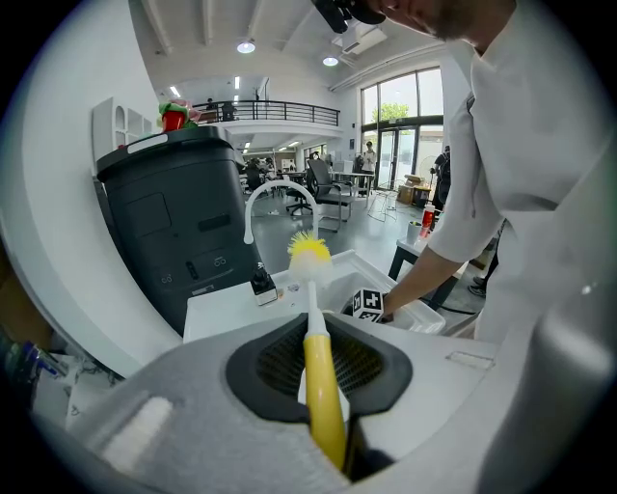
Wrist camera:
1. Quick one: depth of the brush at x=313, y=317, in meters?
0.097m.
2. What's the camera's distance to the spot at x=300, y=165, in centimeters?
521.3cm.
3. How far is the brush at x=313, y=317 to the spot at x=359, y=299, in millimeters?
322mm.
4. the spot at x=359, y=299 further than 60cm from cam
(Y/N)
N.
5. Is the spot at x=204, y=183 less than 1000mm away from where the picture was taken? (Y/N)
Y.
